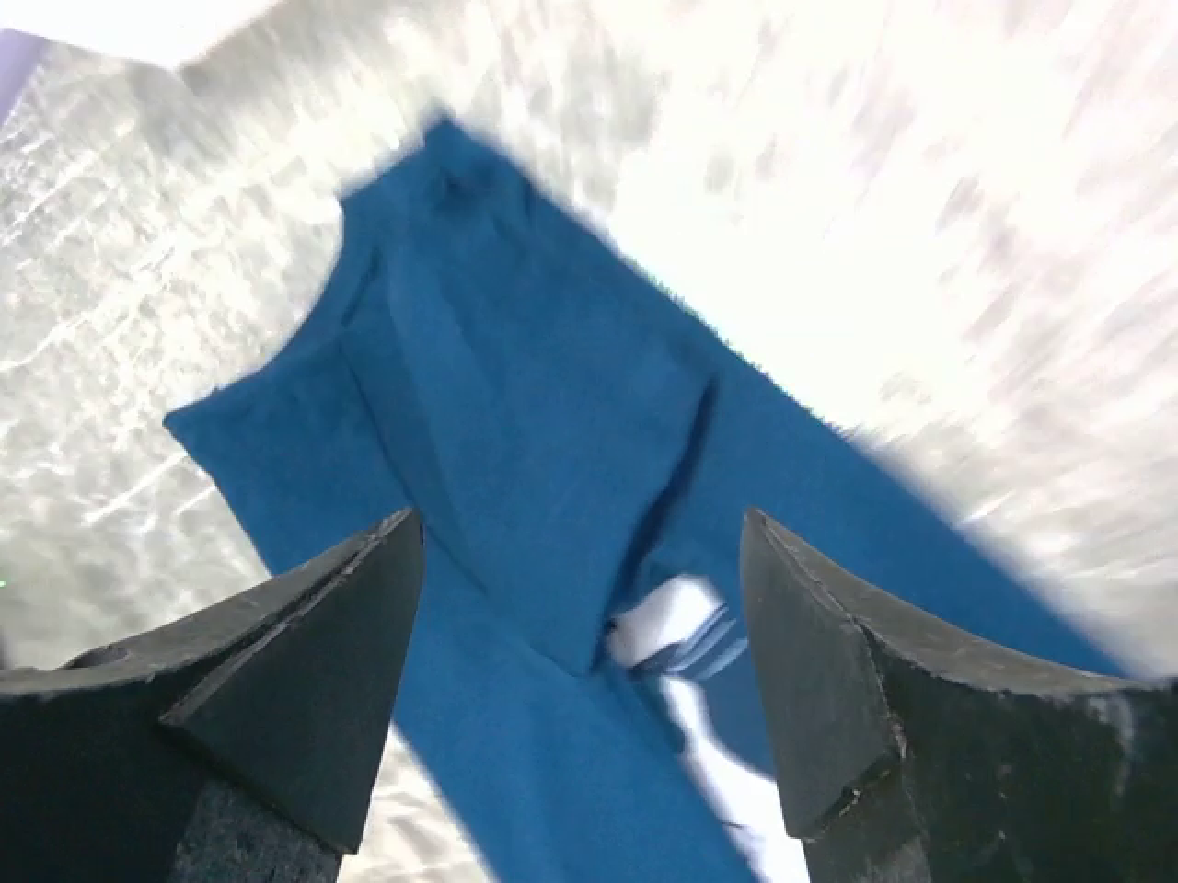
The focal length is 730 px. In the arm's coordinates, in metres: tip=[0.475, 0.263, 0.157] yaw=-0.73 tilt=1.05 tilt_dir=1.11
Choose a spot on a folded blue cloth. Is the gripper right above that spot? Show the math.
Folded blue cloth: at (554, 462)
Spot straight below the gripper: (751, 524)
Error right in the image ≈ -0.078 m
Error up in the image ≈ 0.026 m
Image right, in the arm's axes = (cos(yaw), sin(yaw)) = (cos(-0.73), sin(-0.73)) = (0.745, -0.667)
Image up, in the arm's axes = (-sin(yaw), cos(yaw)) = (0.667, 0.745)
Move = error right * image right + error up * image up = -0.078 * (0.745, -0.667) + 0.026 * (0.667, 0.745) = (-0.041, 0.071) m
New position = tip + move = (0.475, 0.263) + (-0.041, 0.071) = (0.434, 0.334) m
Length of the move = sqrt((-0.041)^2 + 0.071^2) = 0.082 m
Lined up (within 0.02 m)? 0.082 >= 0.02, so no
